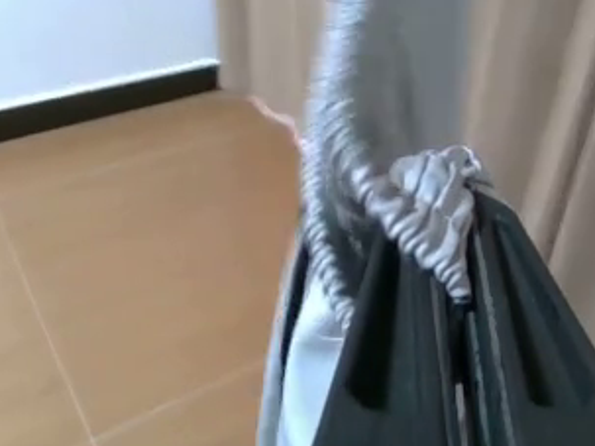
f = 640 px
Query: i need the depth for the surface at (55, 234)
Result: Approx. 1.57m.
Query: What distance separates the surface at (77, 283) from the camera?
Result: Approx. 1.44m.
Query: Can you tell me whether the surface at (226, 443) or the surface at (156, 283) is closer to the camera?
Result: The surface at (226, 443).
